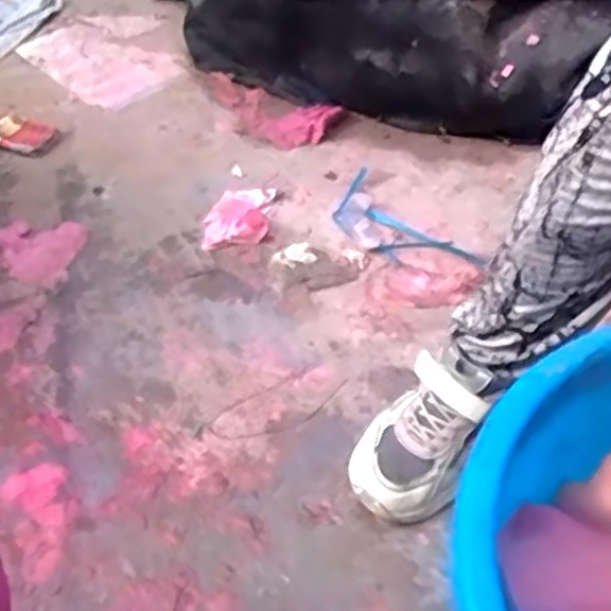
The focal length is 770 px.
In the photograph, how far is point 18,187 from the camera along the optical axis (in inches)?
41.00

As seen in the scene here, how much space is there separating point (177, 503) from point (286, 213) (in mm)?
431

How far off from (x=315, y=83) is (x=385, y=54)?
0.13 metres

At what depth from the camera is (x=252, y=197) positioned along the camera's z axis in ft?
3.38

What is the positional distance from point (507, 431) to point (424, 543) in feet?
1.11

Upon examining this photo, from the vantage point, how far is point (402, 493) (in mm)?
692

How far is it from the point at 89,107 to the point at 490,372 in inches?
31.52

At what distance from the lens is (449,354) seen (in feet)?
2.29

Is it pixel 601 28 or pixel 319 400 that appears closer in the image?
pixel 319 400

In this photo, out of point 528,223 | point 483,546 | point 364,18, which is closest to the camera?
point 483,546

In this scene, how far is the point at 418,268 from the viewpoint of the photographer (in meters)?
0.94

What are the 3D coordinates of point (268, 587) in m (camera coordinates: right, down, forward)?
(-0.032, 0.245, 0.664)

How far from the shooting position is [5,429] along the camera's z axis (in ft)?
2.57

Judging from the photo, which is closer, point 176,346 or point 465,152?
point 176,346

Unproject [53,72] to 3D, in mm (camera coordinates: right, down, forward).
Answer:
(-406, -374, 1250)

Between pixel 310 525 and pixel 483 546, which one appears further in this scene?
pixel 310 525

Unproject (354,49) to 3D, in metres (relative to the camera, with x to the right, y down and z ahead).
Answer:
(0.069, -0.356, 1.083)

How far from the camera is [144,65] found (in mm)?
1284

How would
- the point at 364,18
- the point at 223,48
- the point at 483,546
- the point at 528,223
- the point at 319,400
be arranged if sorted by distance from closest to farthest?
the point at 483,546
the point at 528,223
the point at 319,400
the point at 364,18
the point at 223,48

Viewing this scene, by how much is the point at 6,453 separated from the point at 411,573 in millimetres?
412

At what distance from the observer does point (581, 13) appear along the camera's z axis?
1.09 metres

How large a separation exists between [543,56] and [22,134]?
0.74 metres

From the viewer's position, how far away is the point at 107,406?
2.623ft
